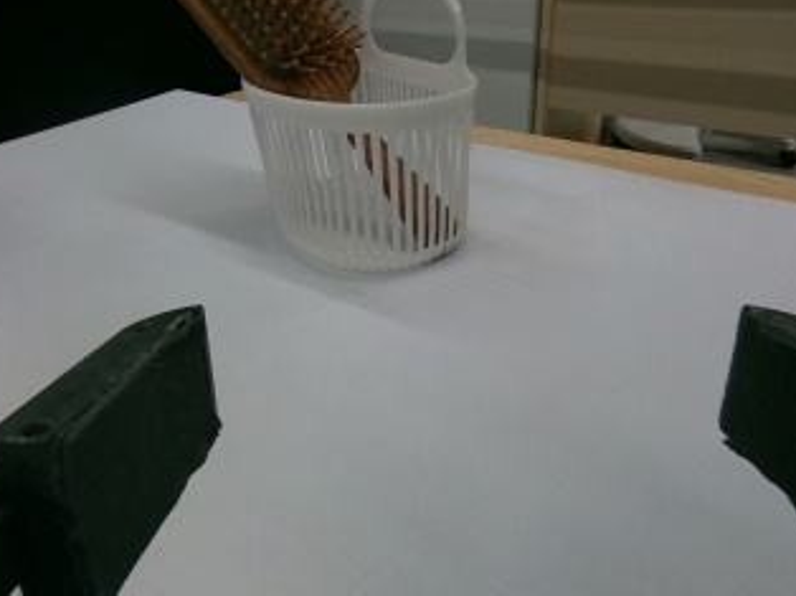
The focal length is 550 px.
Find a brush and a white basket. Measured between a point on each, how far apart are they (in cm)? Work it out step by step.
Brush: at (282, 31), depth ≈ 29.4 cm
White basket: at (368, 158), depth ≈ 27.4 cm
Offset across the image ≈ 8.7 cm
Depth offset = 29.4 − 27.4 = 2.0 cm
Distance = √(offset across the image² + depth offset²) = √(8.7² + 2.0²) = 8.9 cm
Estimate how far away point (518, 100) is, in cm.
149.6
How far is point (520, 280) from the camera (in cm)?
29.9
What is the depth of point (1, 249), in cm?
35.5
